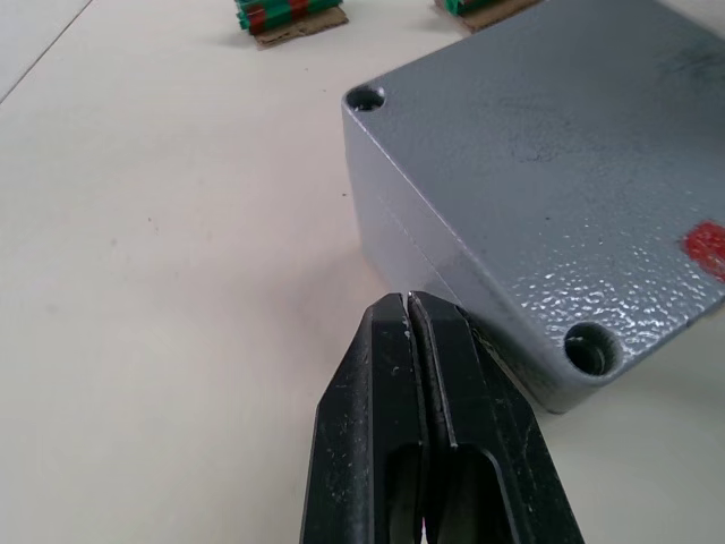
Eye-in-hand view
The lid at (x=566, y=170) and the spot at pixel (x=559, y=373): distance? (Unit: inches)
Straight line: 1.4 inches.

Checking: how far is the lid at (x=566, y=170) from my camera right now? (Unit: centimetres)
It's roughly 8.0 centimetres from the lens.

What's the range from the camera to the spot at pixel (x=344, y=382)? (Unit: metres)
The spot at pixel (x=344, y=382) sits about 0.069 metres away.

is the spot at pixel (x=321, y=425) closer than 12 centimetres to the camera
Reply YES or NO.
YES

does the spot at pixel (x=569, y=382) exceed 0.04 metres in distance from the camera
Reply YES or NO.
YES

